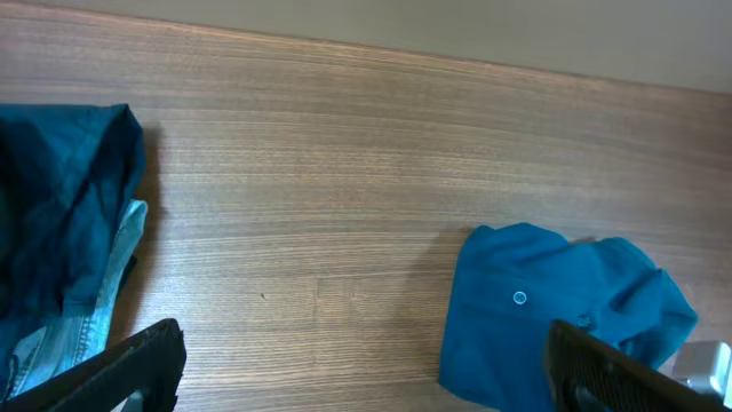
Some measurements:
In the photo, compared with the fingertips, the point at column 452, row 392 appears lower.
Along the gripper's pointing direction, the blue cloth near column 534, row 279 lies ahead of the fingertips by 23 cm.
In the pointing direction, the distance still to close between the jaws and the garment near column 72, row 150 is 21 cm.
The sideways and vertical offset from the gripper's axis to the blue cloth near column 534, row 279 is 17 cm to the right and 16 cm down.
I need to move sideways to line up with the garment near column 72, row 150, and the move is 24 cm to the left.
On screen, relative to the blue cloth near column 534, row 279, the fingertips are lower.
